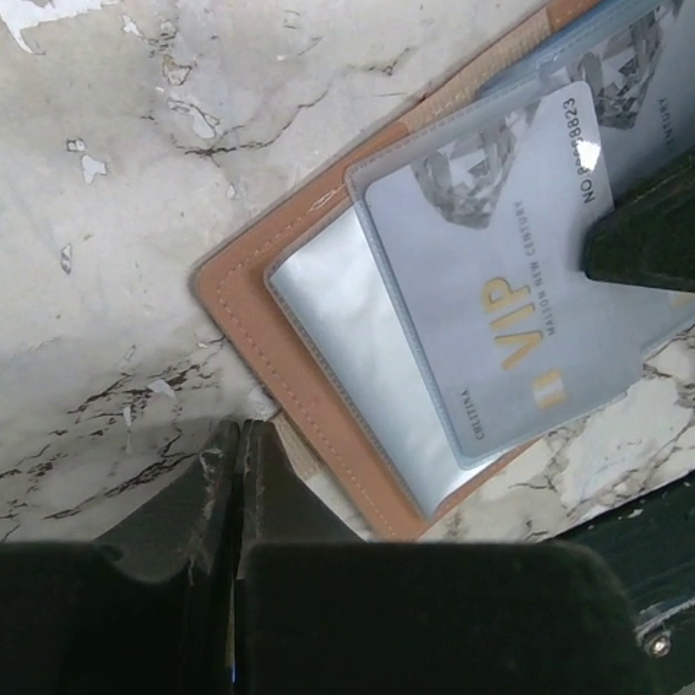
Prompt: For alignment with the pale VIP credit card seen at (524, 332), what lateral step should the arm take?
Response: Right by 7.2 centimetres

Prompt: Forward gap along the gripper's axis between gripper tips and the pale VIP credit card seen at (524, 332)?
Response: ~2.7 centimetres

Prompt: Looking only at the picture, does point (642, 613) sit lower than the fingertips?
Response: Yes

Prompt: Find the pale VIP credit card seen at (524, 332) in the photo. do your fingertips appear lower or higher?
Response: Lower

